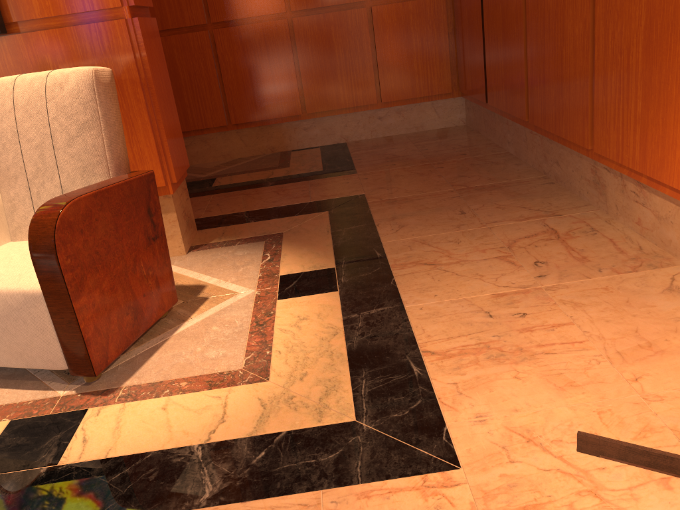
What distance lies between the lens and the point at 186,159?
309 cm

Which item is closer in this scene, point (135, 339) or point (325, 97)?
point (135, 339)

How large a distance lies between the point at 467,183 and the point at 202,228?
1.54 metres

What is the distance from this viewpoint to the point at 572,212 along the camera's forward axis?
277cm

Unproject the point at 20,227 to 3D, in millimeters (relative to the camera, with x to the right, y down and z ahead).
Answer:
(-1221, -15, 2251)

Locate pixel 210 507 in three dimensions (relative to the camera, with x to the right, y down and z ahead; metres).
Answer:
(-0.30, 0.63, 1.35)

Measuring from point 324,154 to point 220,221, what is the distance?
1520mm

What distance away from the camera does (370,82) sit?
4819 mm

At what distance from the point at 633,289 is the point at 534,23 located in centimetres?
166

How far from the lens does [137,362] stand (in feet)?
6.58

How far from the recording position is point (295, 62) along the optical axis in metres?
4.76

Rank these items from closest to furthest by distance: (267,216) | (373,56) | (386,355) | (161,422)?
(161,422)
(386,355)
(267,216)
(373,56)

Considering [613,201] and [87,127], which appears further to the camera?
[613,201]

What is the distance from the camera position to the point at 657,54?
204 cm

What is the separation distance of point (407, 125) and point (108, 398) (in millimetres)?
3711

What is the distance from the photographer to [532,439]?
141 centimetres

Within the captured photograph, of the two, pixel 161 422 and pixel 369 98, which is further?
pixel 369 98

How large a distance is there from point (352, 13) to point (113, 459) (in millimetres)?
3916

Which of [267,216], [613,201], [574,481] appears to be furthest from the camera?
[267,216]

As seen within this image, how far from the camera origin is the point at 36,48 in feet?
8.36

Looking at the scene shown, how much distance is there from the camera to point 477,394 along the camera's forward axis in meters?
1.60

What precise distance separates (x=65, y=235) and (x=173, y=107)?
137 centimetres

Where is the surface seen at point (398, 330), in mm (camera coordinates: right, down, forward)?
(197, 332, 1975)
